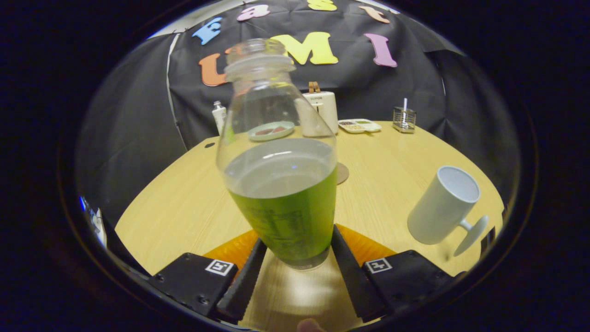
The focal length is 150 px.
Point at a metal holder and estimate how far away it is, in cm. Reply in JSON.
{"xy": [404, 116], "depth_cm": 42.5}
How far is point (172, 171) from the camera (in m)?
0.393
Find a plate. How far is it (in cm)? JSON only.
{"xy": [269, 127], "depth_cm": 6.0}
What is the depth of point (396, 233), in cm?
14.1
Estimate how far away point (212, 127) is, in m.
0.749
